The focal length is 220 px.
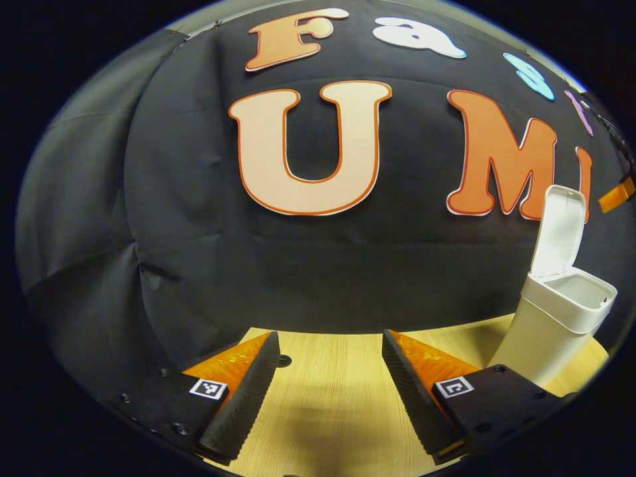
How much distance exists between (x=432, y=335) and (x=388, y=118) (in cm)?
67.2

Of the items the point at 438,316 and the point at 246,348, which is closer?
the point at 246,348

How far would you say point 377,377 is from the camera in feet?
1.36

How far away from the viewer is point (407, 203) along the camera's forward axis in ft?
1.27

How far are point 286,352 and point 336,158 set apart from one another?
582 millimetres

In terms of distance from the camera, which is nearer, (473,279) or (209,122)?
(209,122)

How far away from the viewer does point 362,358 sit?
0.49 metres

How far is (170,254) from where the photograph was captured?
39.1 centimetres

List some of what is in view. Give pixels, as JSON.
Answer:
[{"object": "wooden table", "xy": [336, 411]}, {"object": "bin", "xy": [552, 327]}]

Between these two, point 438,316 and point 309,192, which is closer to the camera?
point 309,192

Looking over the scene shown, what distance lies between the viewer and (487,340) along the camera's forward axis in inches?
17.19

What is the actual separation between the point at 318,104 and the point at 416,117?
18.7cm

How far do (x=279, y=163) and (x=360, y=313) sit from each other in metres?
0.46

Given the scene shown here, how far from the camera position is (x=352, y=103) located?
315mm

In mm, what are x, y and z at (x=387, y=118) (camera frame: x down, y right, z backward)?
(-254, 126, -321)

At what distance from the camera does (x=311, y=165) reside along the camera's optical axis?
38.5cm

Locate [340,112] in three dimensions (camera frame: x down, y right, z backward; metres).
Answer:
(-0.266, 0.037, -0.327)

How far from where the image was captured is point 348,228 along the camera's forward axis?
42.8 cm
